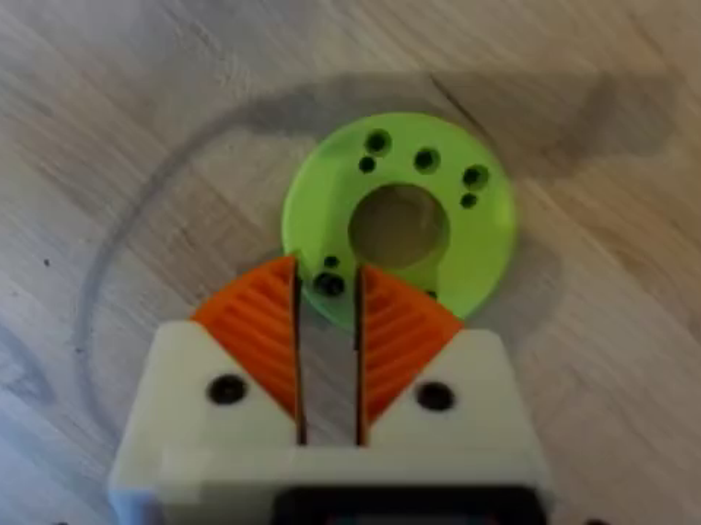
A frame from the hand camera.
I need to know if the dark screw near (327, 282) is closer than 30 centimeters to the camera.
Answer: yes
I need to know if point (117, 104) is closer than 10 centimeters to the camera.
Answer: no
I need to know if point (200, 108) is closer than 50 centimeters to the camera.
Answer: yes
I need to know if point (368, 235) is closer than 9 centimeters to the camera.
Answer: no
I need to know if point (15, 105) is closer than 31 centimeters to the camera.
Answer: yes
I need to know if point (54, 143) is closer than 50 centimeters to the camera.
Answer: yes
